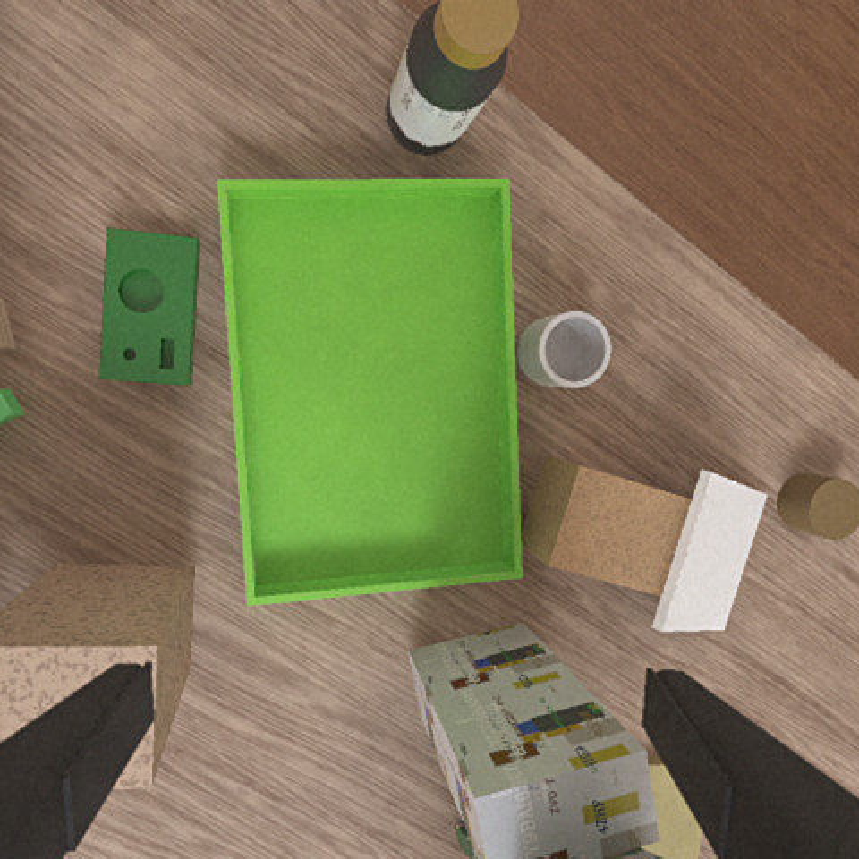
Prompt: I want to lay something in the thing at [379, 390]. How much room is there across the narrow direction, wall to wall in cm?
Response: 13

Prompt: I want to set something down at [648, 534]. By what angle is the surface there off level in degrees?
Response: 0

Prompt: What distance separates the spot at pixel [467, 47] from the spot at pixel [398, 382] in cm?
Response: 16

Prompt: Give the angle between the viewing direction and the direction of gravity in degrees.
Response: 13

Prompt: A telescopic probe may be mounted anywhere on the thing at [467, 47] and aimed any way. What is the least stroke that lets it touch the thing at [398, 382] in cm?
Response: 2

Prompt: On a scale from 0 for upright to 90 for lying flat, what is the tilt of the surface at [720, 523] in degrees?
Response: 56

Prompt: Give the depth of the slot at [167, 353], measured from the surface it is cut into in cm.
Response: 1

